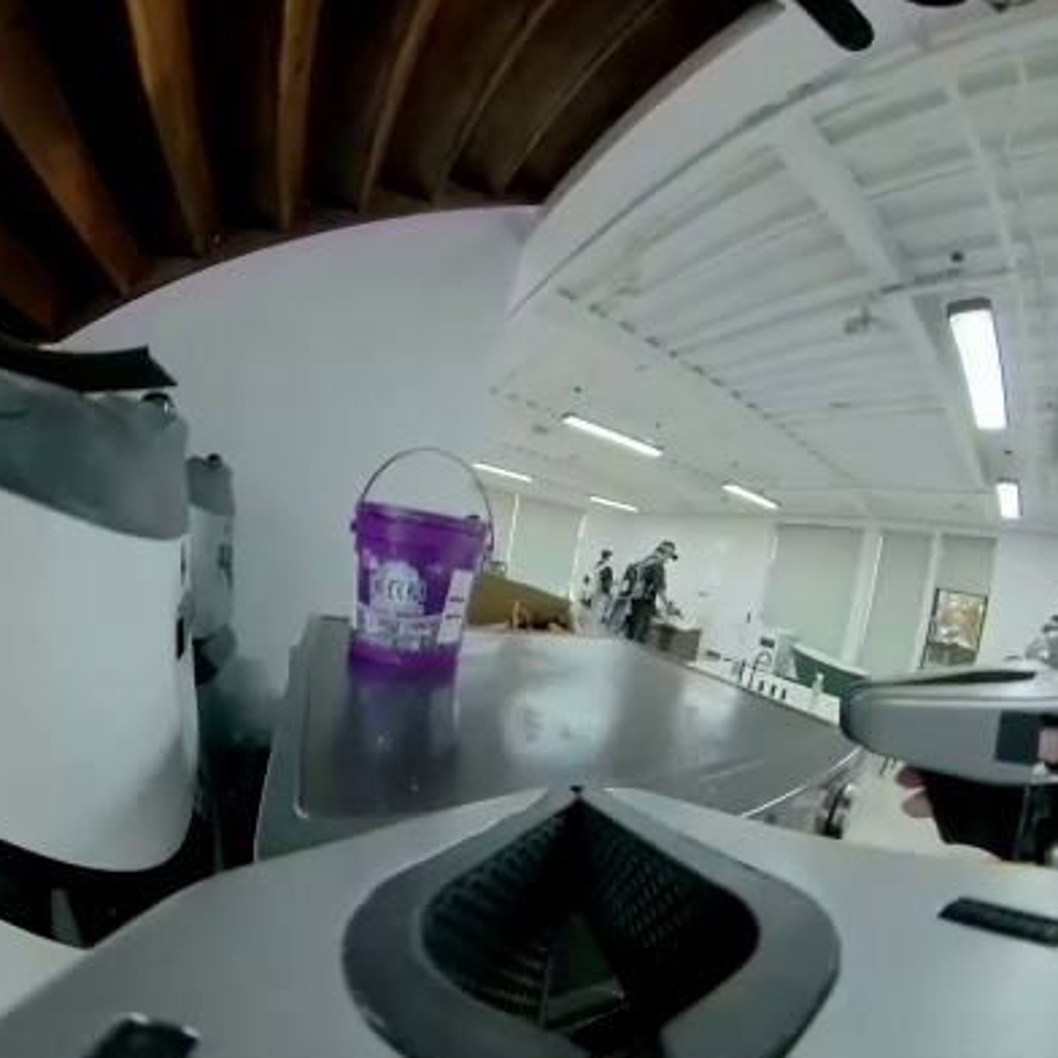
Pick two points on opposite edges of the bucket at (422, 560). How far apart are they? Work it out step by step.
Physical span ≈ 13.3 cm
Edges: (358, 546), (477, 570)
Span in pixels = √((477 − 358)² + (570 − 546)²) = 121 px
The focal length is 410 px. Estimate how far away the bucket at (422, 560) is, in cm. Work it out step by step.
Depth = focal length × physical span / span in pixels = 410 × 13.3 / 121 = 45.1 cm
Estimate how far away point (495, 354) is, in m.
1.557
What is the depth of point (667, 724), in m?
0.395
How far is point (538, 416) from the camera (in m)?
4.343
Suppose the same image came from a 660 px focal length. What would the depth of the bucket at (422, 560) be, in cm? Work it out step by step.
Depth = focal length × physical span / span in pixels = 660 × 13.3 / 121 = 72.5 cm
